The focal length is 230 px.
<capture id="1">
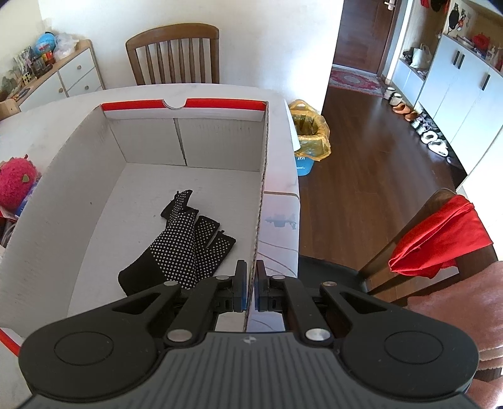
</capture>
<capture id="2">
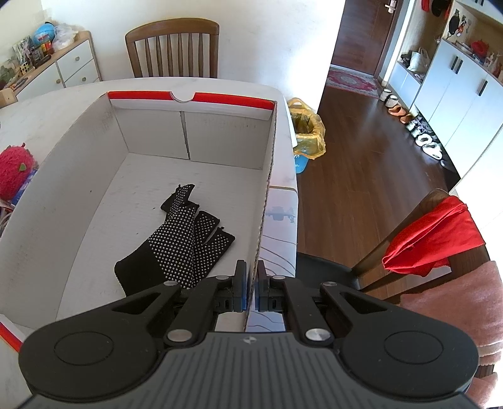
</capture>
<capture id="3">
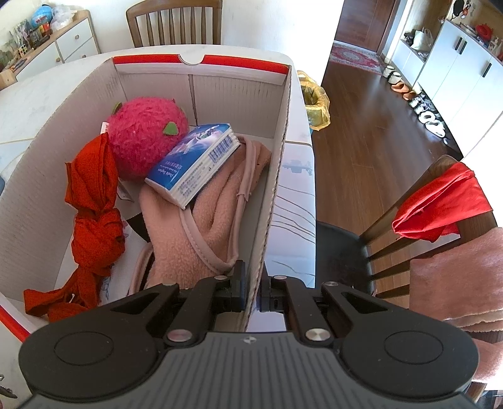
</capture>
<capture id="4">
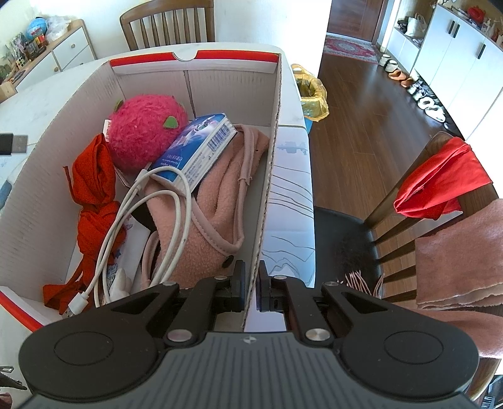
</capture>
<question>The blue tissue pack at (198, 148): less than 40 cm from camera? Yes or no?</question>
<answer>Yes</answer>
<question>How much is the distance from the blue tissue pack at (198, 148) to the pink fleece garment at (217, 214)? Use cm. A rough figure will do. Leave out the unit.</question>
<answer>6</answer>
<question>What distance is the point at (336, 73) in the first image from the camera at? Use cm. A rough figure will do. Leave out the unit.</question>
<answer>212</answer>
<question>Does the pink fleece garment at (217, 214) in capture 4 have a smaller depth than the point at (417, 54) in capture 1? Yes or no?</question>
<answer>Yes</answer>
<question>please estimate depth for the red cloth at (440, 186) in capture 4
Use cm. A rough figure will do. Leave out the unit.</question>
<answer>29</answer>
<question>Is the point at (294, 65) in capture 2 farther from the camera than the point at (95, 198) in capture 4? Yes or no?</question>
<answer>Yes</answer>
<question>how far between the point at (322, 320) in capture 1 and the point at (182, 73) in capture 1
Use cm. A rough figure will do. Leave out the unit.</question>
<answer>119</answer>
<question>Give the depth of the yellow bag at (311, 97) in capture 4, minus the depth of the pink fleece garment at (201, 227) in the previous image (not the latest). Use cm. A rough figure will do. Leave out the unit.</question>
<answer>85</answer>
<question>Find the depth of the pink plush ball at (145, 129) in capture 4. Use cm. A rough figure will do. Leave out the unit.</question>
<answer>19</answer>
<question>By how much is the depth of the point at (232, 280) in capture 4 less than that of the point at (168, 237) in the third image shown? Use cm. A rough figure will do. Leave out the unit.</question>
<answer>5</answer>
